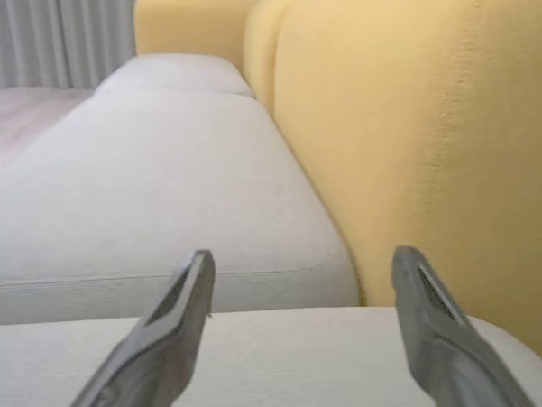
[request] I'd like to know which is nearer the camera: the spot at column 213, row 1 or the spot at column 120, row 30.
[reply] spot at column 213, row 1
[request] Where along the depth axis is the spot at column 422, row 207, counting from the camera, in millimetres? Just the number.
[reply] 481
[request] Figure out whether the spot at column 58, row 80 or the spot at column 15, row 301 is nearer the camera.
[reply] spot at column 15, row 301
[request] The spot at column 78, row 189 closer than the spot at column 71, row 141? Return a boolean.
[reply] True
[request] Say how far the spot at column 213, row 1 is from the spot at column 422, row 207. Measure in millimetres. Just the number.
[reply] 2433
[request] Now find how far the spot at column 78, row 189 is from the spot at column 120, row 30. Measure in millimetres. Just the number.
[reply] 3095
